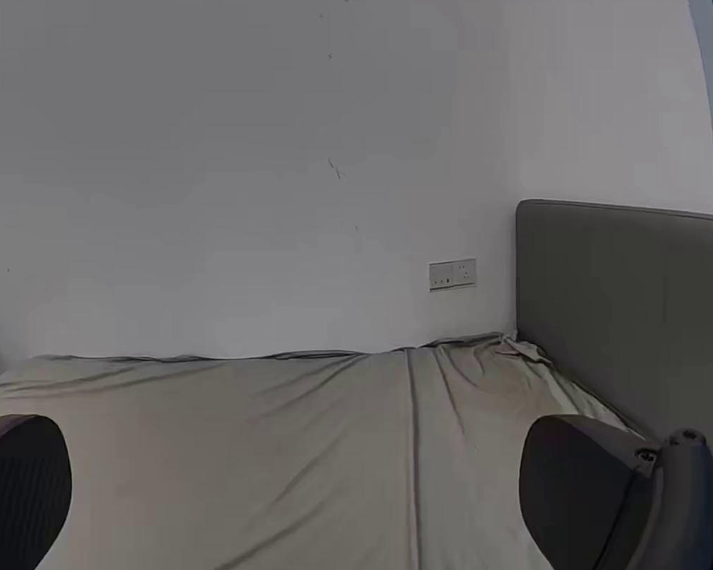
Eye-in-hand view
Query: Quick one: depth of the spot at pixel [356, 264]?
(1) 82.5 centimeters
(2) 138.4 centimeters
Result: 2
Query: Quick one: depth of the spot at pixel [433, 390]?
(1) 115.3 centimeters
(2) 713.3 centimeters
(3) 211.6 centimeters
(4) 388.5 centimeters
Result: 1
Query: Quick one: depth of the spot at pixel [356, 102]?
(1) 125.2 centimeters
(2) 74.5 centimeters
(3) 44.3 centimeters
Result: 1
